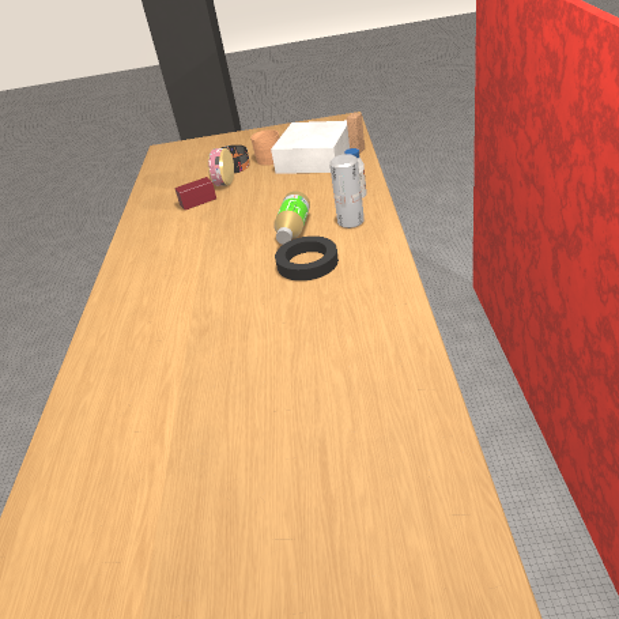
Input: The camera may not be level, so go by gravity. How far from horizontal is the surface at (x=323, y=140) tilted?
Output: Approx. 1 deg.
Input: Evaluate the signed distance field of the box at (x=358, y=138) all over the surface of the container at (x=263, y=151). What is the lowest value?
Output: Approx. 6.6in.
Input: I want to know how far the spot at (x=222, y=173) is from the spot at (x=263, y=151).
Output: Approx. 5.6in.
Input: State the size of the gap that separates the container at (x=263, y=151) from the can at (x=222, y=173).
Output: Approx. 2.7in.
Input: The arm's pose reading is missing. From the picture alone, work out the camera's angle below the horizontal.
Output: Approx. 36 deg.
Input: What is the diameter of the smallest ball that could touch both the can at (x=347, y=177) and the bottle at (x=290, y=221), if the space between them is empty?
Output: Approx. 2.3in.
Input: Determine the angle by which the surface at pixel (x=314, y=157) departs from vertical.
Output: Approx. 0 deg.
